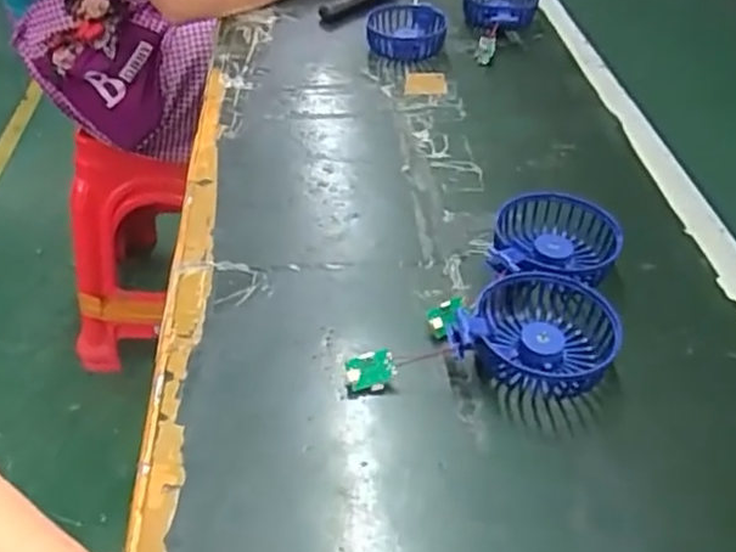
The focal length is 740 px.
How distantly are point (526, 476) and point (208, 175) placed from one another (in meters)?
0.356

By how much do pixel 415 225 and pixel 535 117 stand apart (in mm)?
203

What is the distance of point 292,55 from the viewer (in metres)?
0.786

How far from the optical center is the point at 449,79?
75.1 centimetres

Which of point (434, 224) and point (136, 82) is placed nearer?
point (434, 224)

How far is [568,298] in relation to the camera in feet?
1.652

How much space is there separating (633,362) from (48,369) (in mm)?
1136

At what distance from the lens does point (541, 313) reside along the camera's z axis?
0.504 meters

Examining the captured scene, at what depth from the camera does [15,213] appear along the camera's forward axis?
5.535ft

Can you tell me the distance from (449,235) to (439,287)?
0.060 metres

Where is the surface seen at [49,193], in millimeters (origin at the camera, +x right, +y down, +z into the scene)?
(-727, -188, 1657)

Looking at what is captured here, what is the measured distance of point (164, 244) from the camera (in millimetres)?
1517

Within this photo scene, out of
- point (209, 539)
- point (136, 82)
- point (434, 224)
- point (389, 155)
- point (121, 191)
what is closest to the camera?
point (209, 539)

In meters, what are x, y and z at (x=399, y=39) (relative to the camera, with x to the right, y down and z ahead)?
(0.033, -0.250, 0.772)

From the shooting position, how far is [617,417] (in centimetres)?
44.4

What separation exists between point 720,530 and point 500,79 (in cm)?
50.8

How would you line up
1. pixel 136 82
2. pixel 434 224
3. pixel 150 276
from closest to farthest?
1. pixel 434 224
2. pixel 136 82
3. pixel 150 276

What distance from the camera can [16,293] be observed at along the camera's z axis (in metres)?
1.365

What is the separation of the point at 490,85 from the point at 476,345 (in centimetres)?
39.3

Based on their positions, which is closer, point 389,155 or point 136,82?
point 389,155

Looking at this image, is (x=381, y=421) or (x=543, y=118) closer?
(x=381, y=421)

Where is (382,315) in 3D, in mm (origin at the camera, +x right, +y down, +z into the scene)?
(10, 27, 514)

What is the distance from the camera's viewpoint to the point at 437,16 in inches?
30.75
